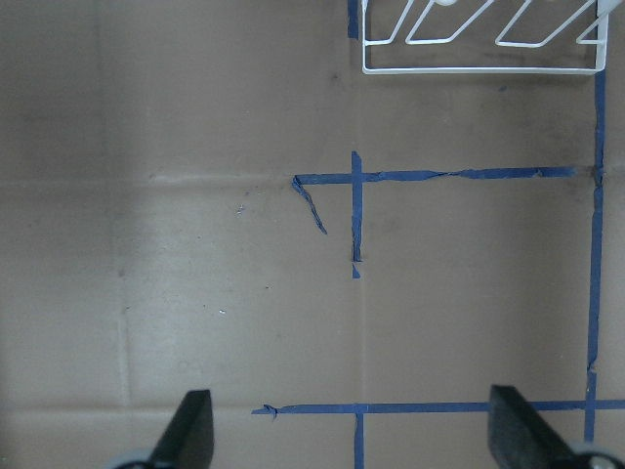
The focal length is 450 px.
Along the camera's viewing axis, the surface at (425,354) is 47.1 cm out.
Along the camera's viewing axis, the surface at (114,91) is 45.4 cm out.
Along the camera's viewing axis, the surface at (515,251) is 45.9 cm out.
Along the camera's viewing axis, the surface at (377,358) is 47.2 cm out.
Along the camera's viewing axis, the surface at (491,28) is 43.8 cm out.
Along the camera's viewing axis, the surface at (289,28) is 44.4 cm out.
